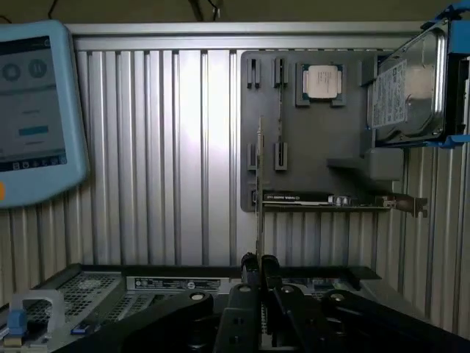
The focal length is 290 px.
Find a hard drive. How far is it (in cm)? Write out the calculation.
Position in the image: (407, 95)
Edge pixels: (406, 42), (413, 141)
Apparent size = sqrt((413 - 406)^2 + (141 - 42)^2) = 99 px
Actual size ≈ 10.4 cm
Depth = focal length * actual size / apparent size = 290 * 10.4 / 99 = 30.5 cm
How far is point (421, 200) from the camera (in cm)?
27.4
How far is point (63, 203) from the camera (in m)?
0.41
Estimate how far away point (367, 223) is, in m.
0.40
